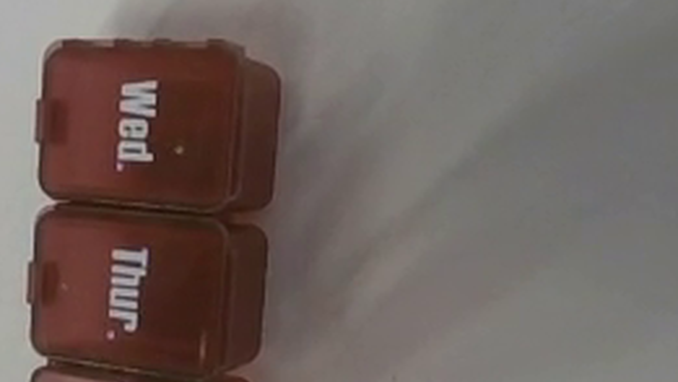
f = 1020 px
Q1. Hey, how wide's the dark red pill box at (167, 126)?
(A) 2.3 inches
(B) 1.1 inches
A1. (B) 1.1 inches

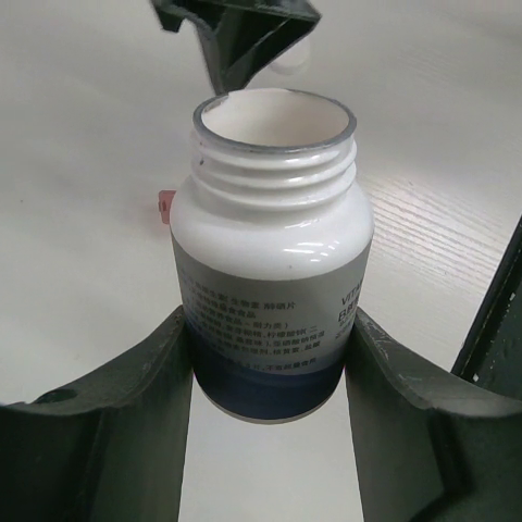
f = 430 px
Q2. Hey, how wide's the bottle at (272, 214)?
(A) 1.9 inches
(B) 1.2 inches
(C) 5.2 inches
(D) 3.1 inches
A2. (A) 1.9 inches

